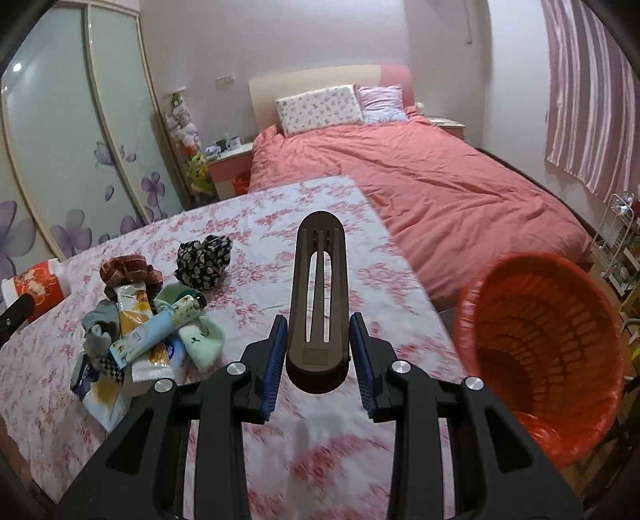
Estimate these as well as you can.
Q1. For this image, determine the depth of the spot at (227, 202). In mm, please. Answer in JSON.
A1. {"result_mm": 443}

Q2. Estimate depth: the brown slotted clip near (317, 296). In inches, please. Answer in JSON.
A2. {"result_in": 5}

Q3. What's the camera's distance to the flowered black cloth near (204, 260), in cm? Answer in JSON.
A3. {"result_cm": 26}

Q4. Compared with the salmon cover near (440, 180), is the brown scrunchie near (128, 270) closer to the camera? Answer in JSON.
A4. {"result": true}

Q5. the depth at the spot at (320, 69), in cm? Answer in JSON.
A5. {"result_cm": 165}

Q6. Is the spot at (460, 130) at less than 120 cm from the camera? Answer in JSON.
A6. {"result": false}

